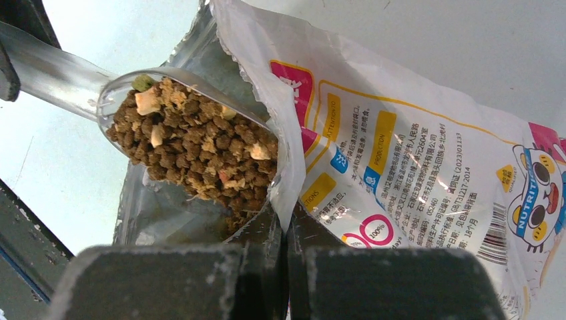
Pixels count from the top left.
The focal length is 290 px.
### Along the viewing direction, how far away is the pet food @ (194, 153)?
Approx. 141 mm.

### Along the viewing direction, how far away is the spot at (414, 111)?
Approx. 146 mm.

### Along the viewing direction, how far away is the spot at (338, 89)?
Approx. 145 mm.

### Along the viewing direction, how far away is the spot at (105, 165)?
Approx. 347 mm.

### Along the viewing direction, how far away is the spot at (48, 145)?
Approx. 354 mm.

